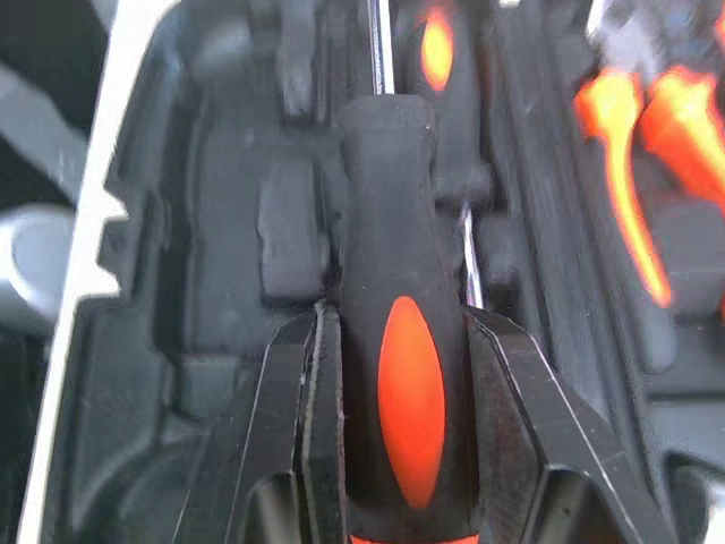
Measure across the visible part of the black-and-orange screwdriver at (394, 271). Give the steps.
Physical size ≈ 2.3 cm
Edge pixels: (341, 273), (452, 269)
Size in pixels = √((452 - 341)² + (273 - 269)²) = 111 px
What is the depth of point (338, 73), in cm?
18.0
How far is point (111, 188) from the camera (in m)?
0.15
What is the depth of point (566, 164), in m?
0.15
